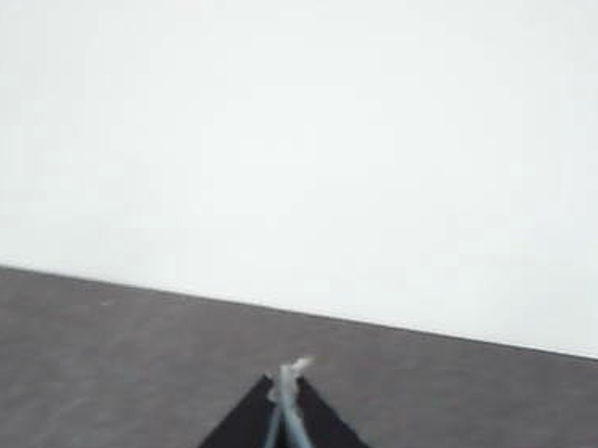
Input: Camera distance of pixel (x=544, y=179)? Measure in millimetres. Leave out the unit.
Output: 779
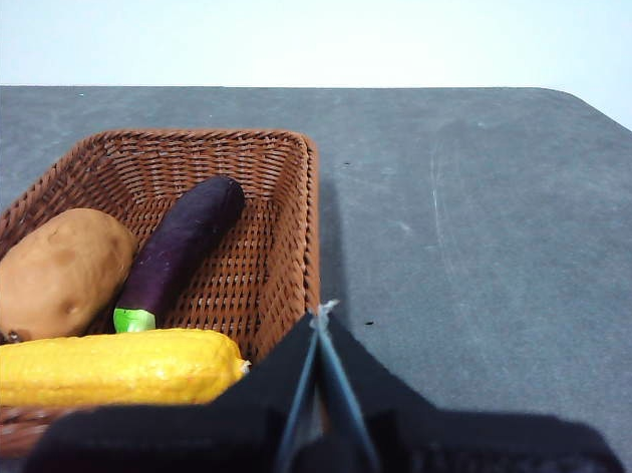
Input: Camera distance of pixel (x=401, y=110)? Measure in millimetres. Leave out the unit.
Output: 632
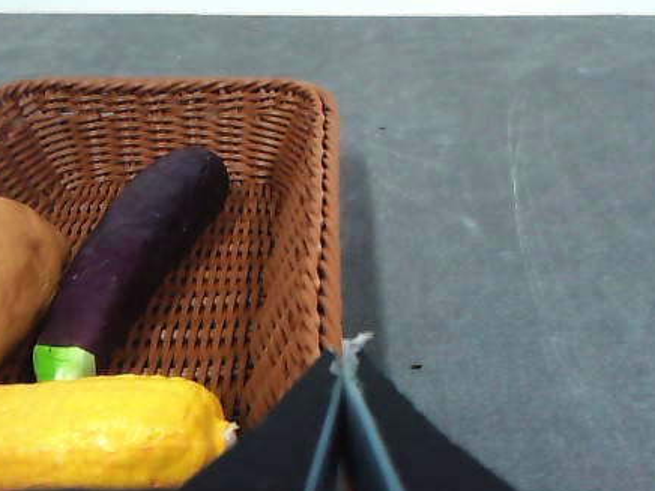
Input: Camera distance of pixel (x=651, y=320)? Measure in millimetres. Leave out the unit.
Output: 315
